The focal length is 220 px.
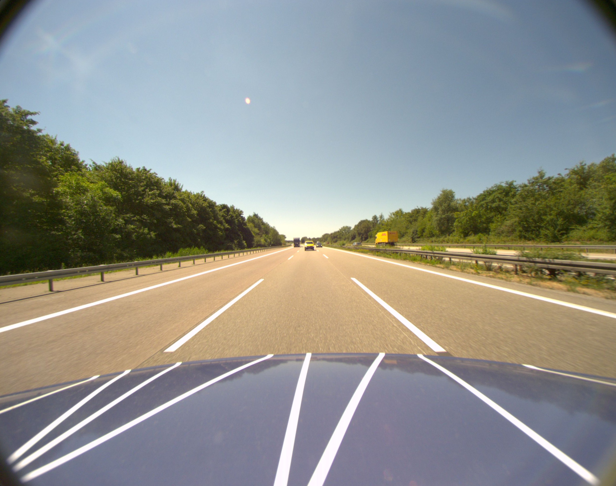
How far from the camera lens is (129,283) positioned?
391 inches

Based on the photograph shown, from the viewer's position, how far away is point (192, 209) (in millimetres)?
37072

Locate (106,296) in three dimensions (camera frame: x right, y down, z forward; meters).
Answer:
(-7.02, 1.76, 7.48)

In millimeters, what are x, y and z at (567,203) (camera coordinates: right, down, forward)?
(32072, -5198, 26851)

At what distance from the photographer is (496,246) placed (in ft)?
99.8

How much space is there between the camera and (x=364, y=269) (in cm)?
1239

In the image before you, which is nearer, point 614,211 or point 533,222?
point 614,211

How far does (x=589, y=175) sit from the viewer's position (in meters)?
27.9

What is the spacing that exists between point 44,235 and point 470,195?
56.2 metres

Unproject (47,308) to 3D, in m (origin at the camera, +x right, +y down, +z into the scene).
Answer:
(-7.59, 1.82, 6.27)

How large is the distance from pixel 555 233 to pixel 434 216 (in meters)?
30.2

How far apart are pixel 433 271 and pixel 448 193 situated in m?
47.8

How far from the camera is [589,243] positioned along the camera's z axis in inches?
934

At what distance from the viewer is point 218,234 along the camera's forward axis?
132 feet

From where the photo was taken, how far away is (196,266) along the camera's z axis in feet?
57.4

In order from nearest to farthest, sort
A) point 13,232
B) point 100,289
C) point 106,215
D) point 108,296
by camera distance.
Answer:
point 108,296 → point 100,289 → point 13,232 → point 106,215

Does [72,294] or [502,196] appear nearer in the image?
[72,294]

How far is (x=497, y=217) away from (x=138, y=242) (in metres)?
53.0

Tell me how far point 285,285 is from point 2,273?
17485 millimetres

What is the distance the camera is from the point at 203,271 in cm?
1361

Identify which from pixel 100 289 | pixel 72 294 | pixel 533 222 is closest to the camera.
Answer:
pixel 72 294

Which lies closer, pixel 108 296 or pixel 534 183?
pixel 108 296

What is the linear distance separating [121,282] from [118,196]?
17.1 meters
